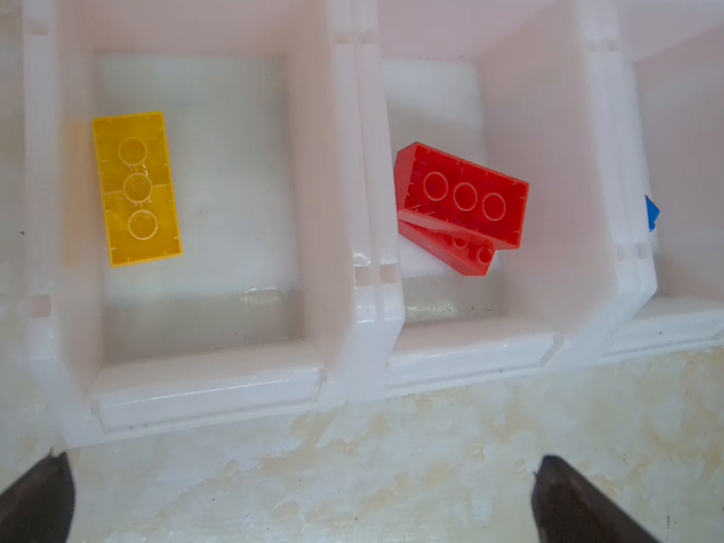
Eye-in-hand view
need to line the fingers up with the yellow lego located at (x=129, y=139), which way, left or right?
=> left
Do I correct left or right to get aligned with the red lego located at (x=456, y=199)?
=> right
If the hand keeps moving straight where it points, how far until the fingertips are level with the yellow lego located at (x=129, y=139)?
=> 149 millimeters
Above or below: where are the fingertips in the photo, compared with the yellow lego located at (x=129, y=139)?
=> below
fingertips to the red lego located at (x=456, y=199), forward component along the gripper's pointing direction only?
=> 149 millimeters
